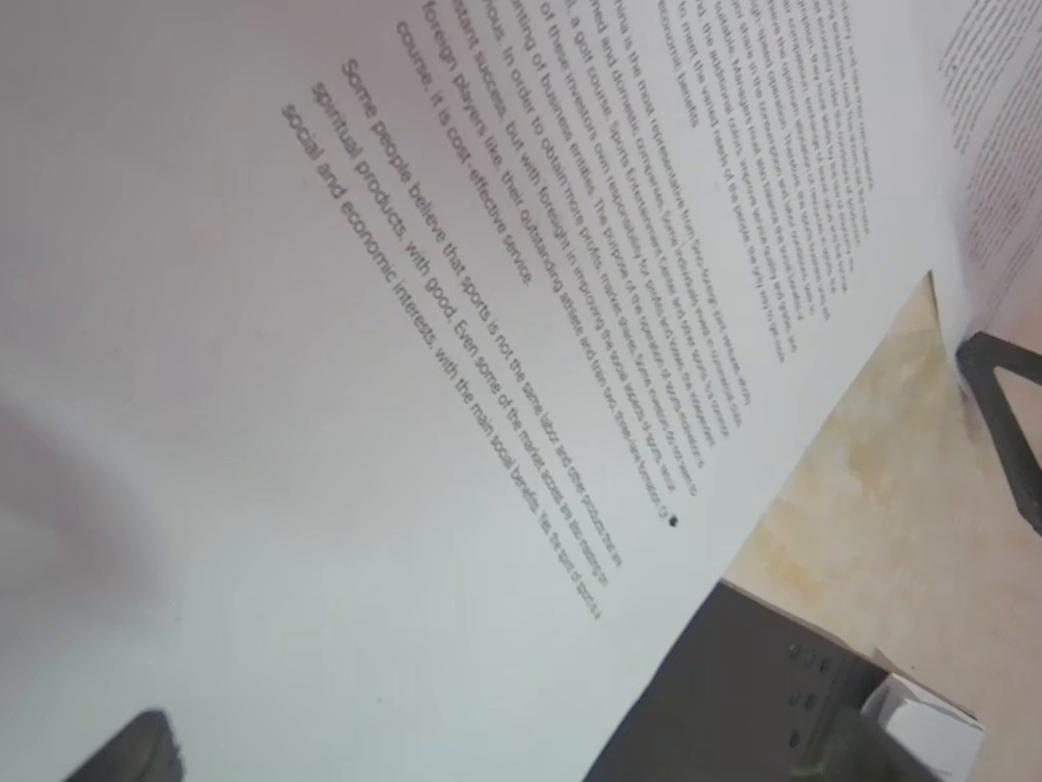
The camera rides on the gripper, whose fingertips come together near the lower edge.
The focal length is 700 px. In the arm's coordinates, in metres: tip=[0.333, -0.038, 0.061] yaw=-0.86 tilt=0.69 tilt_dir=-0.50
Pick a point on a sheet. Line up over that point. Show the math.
Sheet: at (254, 335)
Going straight down, the gripper lands at: (316, 574)
Error right in the image ≈ -0.008 m
Error up in the image ≈ 0.045 m
Image right, in the arm's axes = (cos(yaw), sin(yaw)) = (cos(-0.86), sin(-0.86)) = (0.652, -0.758)
Image up, in the arm's axes = (-sin(yaw), cos(yaw)) = (0.758, 0.652)
Move = error right × image right + error up × image up = -0.008 × (0.652, -0.758) + 0.045 × (0.758, 0.652) = (0.029, 0.035) m
Goal = tip + move = (0.333, -0.038) + (0.029, 0.035) = (0.362, -0.003) m
Length of the move = √(0.029² + 0.035²) = 0.045 m
Lined up to begin with (within 0.02 m)? 0.045 ≥ 0.02, so no
